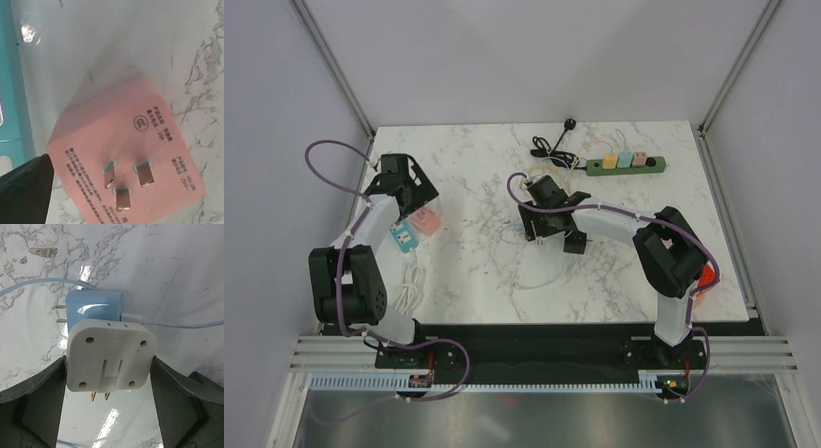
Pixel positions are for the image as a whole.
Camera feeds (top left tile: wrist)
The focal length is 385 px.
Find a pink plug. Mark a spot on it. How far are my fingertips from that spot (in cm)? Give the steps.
Where the fingertips would meet: pixel (162, 166), depth ≈ 14.9 cm
Pink plug: pixel (126, 167), depth ≈ 18.0 cm
Forward = object depth - fingertip depth = 18.0 - 14.9 = 3.1 cm
Right of the fingertips ≈ -1.7 cm
Down from the fingertips ≈ 0.4 cm
Straight-line distance = √(forward² + right² + down²) = √(3.1² + (-1.7)² + 0.4²) = 3.6 cm
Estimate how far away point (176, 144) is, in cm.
18.2
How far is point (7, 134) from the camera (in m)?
0.19
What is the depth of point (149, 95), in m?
0.18
